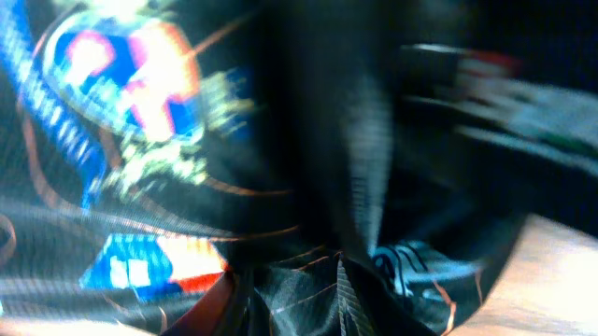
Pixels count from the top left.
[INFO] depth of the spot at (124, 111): 84 millimetres.
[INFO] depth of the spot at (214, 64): 77 millimetres.
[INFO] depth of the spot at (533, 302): 95 millimetres.
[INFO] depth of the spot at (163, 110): 83 millimetres.
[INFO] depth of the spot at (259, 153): 89 millimetres.
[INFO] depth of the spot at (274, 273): 106 millimetres.
